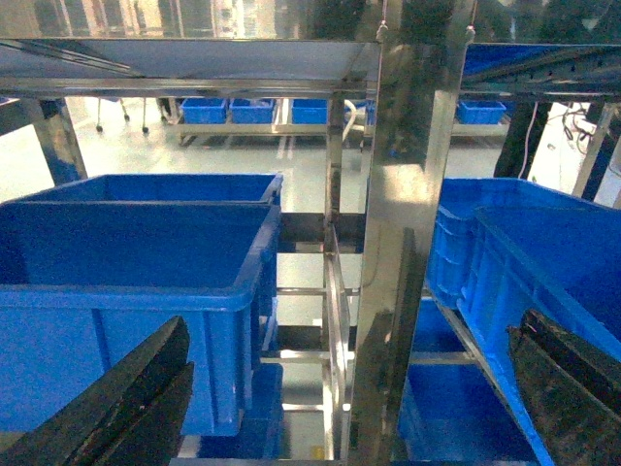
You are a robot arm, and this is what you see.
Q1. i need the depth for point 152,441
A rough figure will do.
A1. Estimated at 8 cm.

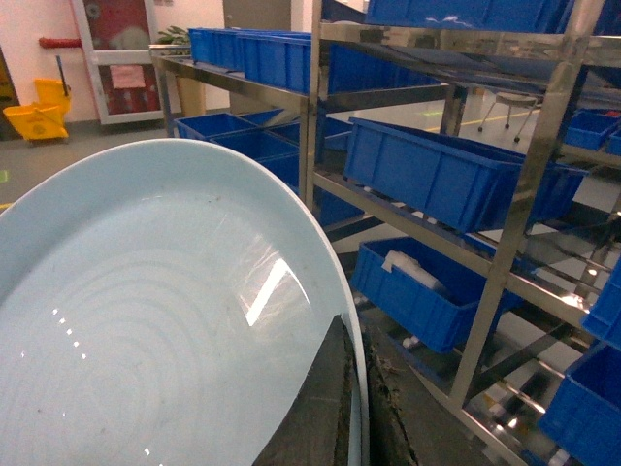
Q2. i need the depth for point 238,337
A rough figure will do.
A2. Estimated at 12 cm.

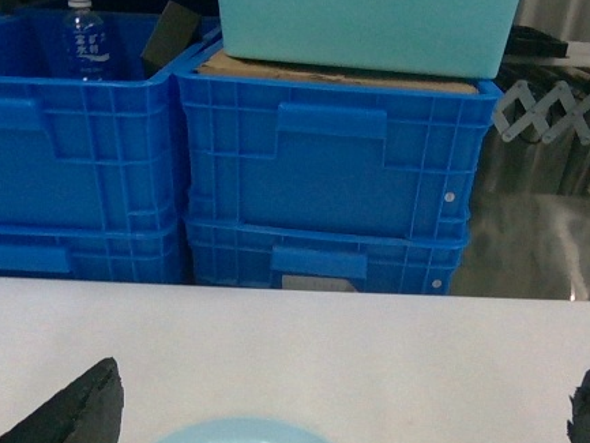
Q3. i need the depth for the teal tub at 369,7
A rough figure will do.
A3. Estimated at 56 cm.

